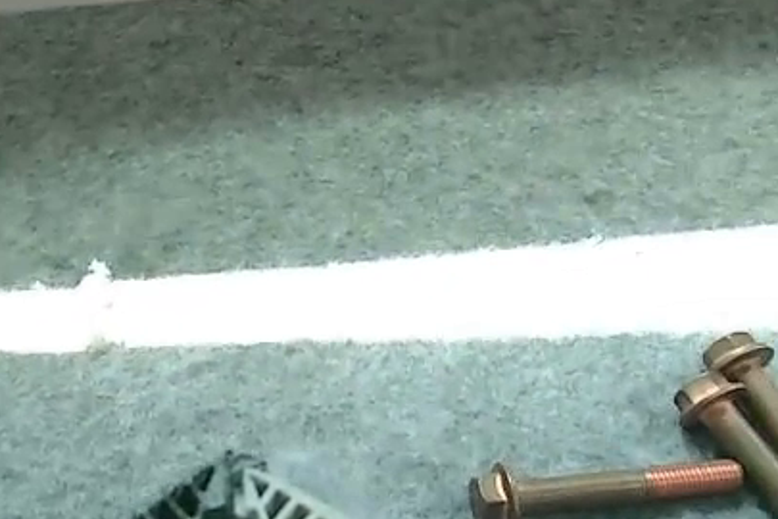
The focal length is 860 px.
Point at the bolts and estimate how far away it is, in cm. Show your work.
Location: (600, 489)
Endpoints: (471, 498), (731, 493)
Span in pixels = sqrt((731 - 471)**2 + (498 - 493)**2) = 260 px
Actual span ~ 7.4 cm
Distance from the camera = focal length * actual span / span in pixels = 860 * 7.4 / 260 = 24.5 cm
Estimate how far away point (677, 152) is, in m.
0.333
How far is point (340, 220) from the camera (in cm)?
32.7
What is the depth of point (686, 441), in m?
0.256
